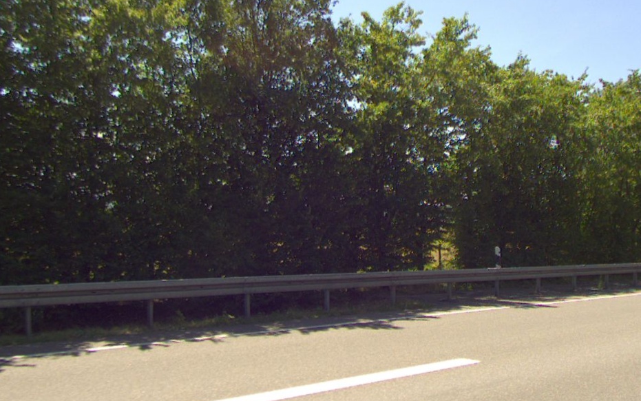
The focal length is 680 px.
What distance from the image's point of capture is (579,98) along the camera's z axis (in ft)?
80.6

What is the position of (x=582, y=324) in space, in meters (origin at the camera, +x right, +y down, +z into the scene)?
(4.49, 2.06, 11.69)

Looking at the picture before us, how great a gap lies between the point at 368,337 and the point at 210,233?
5064 mm

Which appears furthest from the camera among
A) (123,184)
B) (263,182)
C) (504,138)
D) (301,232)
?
(504,138)

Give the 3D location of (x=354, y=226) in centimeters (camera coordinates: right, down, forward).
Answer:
(89, 66, 1811)

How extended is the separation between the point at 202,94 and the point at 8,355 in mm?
7253

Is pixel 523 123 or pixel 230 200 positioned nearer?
pixel 230 200

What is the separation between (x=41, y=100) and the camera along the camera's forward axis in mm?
13272

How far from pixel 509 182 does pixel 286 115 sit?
10202mm

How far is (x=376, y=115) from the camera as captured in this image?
52.7 ft

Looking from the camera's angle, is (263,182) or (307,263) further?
(307,263)

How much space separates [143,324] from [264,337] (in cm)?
254

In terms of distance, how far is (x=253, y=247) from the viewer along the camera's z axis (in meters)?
15.1

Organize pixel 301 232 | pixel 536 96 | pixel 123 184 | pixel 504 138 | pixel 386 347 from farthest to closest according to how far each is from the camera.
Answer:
pixel 536 96 → pixel 504 138 → pixel 301 232 → pixel 123 184 → pixel 386 347

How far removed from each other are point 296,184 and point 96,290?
22.0 feet

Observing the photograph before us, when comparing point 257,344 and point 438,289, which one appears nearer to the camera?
point 257,344

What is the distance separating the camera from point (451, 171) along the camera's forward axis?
64.2 ft

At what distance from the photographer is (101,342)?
9.44 metres

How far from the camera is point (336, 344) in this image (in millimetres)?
9365

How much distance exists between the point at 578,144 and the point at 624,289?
7921 mm

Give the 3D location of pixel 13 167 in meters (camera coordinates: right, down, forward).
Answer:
(-5.52, -0.57, 12.24)

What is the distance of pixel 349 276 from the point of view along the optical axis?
14365 millimetres

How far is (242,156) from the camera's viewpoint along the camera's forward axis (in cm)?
1723
